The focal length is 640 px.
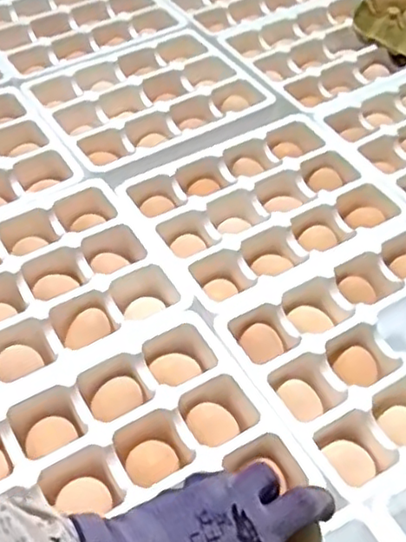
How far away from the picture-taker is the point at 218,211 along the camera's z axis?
0.649m

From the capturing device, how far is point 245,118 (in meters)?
0.722

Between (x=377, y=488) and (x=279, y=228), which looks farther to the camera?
(x=279, y=228)

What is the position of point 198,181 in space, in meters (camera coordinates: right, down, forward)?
(-0.006, -0.096, 0.688)

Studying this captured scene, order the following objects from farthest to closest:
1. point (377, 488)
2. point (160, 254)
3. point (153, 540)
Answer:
1. point (160, 254)
2. point (377, 488)
3. point (153, 540)

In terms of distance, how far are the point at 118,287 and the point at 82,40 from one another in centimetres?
39.5

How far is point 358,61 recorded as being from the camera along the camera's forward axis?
0.818 meters

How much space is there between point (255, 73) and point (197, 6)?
16.6 cm

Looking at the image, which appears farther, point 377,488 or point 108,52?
point 108,52

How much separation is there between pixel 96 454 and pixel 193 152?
1.136ft

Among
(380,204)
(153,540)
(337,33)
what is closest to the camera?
(153,540)

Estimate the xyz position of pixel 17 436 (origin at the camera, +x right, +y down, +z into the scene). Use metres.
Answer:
(-0.143, 0.128, 0.487)

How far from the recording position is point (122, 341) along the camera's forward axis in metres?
0.527

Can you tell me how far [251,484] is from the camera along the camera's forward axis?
0.357 m

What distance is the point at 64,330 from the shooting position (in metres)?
0.563

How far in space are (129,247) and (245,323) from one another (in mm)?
140

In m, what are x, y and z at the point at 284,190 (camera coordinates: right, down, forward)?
(0.086, -0.085, 0.684)

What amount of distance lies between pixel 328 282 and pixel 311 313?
32mm

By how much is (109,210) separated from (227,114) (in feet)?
0.619

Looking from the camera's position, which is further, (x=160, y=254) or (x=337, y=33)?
(x=337, y=33)

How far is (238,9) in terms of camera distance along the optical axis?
0.878 m

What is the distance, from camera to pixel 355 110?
0.747m

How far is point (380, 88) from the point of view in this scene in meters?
0.764
